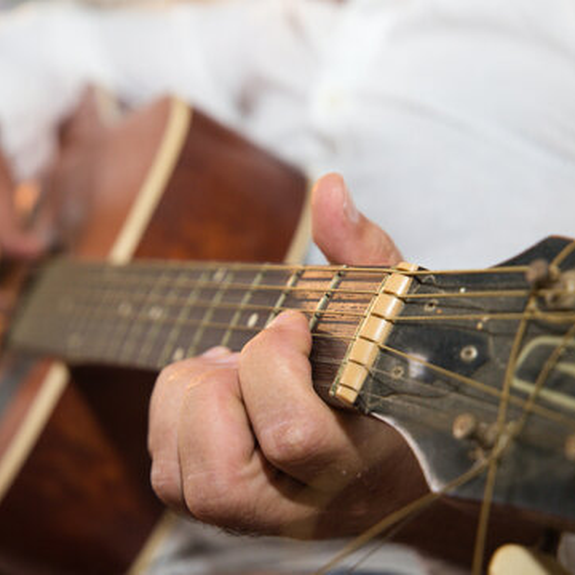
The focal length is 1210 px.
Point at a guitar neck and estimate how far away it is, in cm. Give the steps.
Position in the image: (186, 309)
Edges: (16, 321), (377, 293)
Span in the image = √((377 - 16)² + (321 - 293)²) = 362 px
Physical span ≈ 18.0 cm
Distance = focal length × physical span / span in the image = 1210 × 18.0 / 362 = 60.2 cm
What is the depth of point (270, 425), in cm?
44.8
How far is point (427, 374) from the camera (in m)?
0.423
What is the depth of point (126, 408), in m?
0.750
